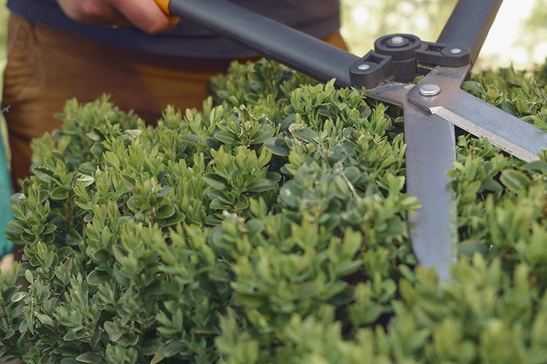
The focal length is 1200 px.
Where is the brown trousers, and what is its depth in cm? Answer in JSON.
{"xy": [88, 80], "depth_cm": 129.5}
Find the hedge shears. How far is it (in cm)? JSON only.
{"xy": [399, 88], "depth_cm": 98.2}
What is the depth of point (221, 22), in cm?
103.6
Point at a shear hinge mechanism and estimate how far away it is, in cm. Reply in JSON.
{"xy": [404, 59], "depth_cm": 100.2}
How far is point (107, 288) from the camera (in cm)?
85.9
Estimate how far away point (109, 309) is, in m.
0.864
